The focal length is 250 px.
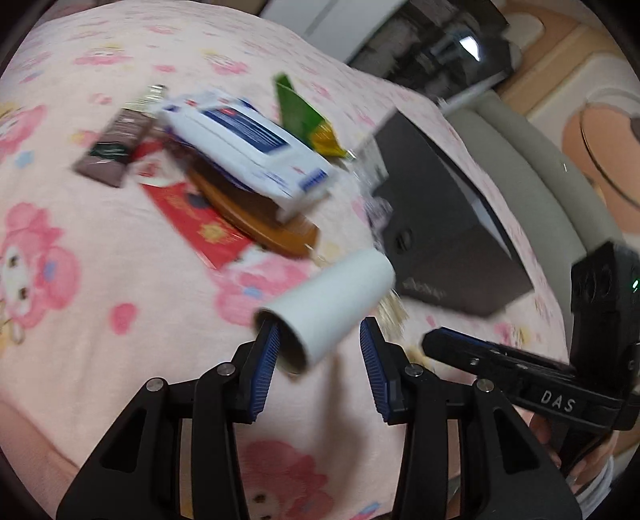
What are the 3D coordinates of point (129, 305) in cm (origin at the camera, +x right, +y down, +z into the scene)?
(-9.8, 2.3, 9.9)

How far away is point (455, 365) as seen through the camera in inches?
4.60

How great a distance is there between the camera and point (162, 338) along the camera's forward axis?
0.337 feet

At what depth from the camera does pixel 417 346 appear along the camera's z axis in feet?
0.685

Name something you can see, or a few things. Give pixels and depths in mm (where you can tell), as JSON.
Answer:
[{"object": "white paper tube", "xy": [332, 304], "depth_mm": 122}, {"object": "wooden comb", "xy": [260, 220], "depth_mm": 168}, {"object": "red envelope", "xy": [196, 220], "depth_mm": 150}, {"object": "brown sachet", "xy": [116, 144]}]

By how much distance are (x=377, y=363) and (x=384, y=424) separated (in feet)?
0.336

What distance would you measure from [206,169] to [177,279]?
91 millimetres

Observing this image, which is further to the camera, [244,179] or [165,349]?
[244,179]

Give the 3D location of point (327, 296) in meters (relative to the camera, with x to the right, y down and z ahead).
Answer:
(0.005, 0.018, 0.124)

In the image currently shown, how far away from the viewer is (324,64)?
2.316ft

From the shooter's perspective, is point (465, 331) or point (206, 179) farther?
point (465, 331)

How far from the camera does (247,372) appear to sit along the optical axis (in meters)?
0.078

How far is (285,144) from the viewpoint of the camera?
0.190 metres

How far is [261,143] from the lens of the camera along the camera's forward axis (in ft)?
0.554

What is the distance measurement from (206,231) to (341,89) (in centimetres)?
64.0

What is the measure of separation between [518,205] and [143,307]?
1.123 meters

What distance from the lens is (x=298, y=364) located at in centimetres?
13.2
